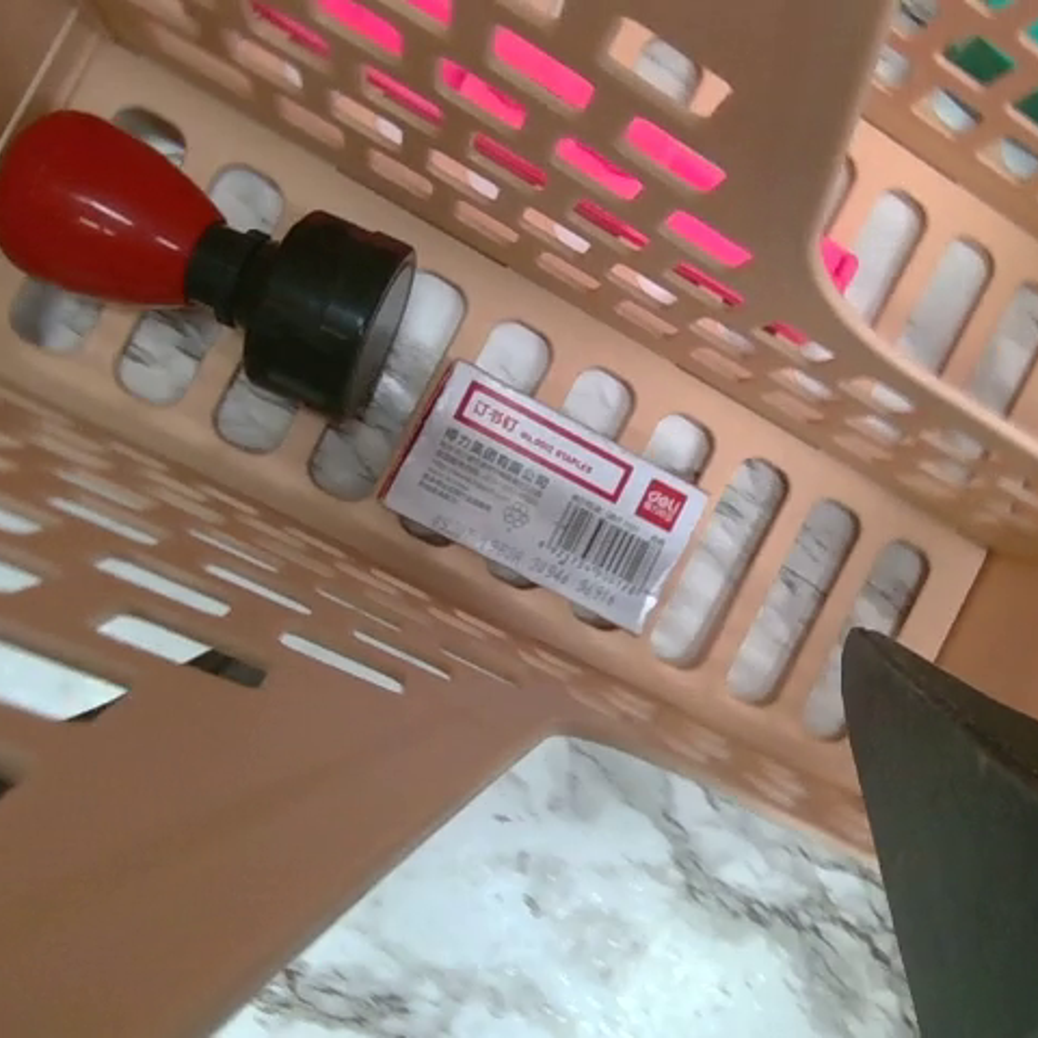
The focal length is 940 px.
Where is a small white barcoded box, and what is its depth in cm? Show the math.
Position in the image: (548, 494)
Edges: (419, 428), (675, 568)
Span in the image = √((675 - 419)² + (568 - 428)²) = 292 px
Actual span ≈ 7.2 cm
Distance = focal length · actual span / span in the image = 940 · 7.2 / 292 = 23.2 cm
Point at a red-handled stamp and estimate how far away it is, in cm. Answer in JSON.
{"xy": [180, 241], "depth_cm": 19.5}
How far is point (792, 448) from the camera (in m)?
0.25
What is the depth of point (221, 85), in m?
0.21
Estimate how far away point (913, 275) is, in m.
0.25
